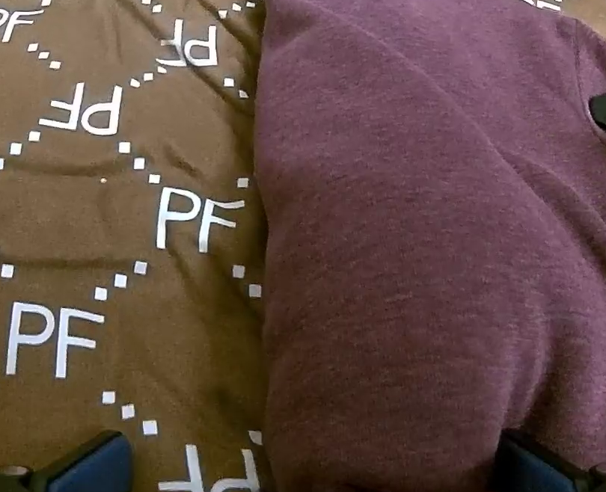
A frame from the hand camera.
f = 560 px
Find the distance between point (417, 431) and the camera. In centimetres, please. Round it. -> I'd say 13 centimetres.
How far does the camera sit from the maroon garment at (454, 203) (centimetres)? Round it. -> The depth is 15 centimetres.
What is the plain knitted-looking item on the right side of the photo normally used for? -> It looks like a piece of clothing, which is normally worn on the body.
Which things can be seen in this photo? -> A maroon piece of fabric that looks like a garment, a brown cloth printed with white letters and squares, and dark gripper tips at the edges.
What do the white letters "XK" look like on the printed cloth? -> The letters are "PF", not "XK".
